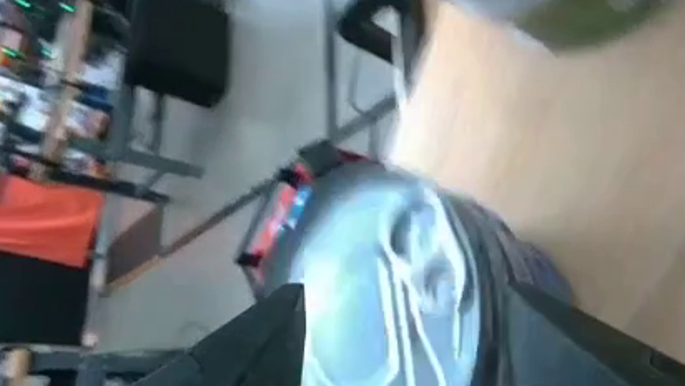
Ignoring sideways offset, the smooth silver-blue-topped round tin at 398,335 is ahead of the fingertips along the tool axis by 14 mm.
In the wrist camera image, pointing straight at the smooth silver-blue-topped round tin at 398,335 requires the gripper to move down.
